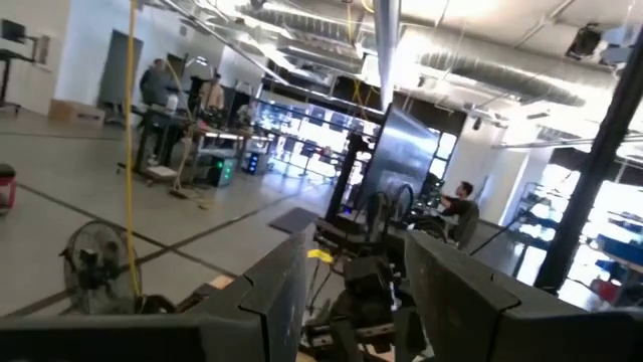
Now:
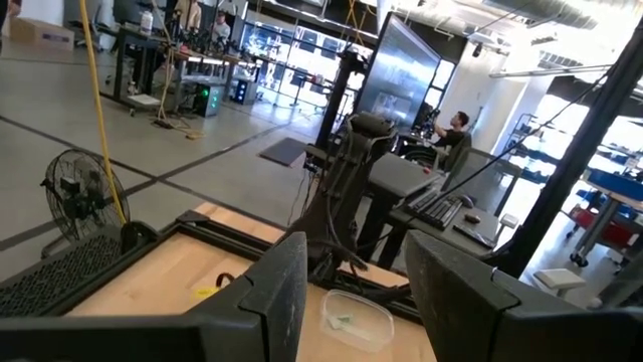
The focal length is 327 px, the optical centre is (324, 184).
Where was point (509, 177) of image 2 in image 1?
[521, 246]
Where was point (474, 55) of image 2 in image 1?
[475, 128]
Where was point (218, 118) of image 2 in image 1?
[230, 188]
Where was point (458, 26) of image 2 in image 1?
[457, 103]
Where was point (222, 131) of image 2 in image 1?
[233, 201]
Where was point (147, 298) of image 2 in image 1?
out of view
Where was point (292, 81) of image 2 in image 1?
[302, 153]
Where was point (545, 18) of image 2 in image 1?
[535, 97]
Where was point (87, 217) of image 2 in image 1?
[100, 288]
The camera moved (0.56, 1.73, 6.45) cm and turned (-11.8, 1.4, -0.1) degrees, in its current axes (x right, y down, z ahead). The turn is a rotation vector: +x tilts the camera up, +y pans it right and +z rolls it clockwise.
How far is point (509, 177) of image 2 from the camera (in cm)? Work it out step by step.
Same point in image 1: (521, 246)
Lens distortion: small
With the camera's turn undone = (521, 246) rotated by (11.8, -1.4, 0.1) degrees = (507, 178)
Parallax in x = 507 - 509 = -2 px, too small to triangulate
Depth by eye ≈ 257.5 cm
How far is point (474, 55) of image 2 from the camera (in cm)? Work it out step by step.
Same point in image 1: (475, 128)
Lens distortion: small
With the camera's turn undone = (475, 128) rotated by (11.8, -1.4, 0.1) degrees = (474, 56)
Parallax in y = 56 - 55 = 1 px, too small to triangulate
Depth by eye ≈ 500.9 cm
